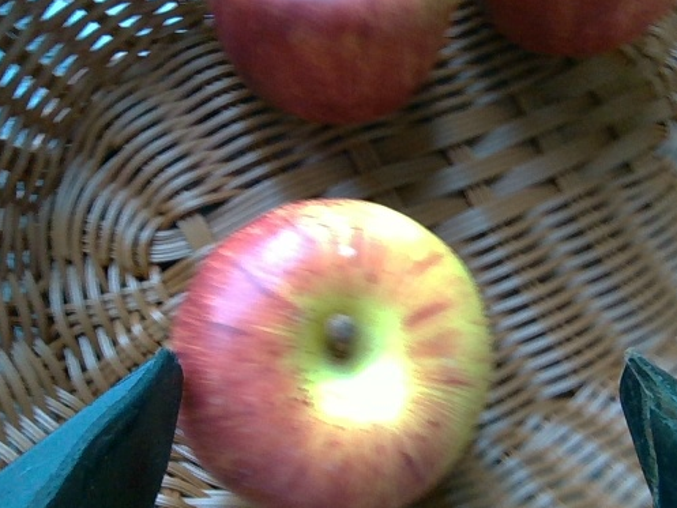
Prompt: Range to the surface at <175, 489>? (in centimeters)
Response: 15.7 cm

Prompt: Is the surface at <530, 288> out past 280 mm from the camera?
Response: No

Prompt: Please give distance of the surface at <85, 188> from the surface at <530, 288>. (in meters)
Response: 0.151 m

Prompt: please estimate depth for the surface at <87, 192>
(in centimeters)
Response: 17.5 cm

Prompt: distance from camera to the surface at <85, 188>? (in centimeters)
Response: 17.6 cm

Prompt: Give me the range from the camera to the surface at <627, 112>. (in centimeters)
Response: 20.1 cm

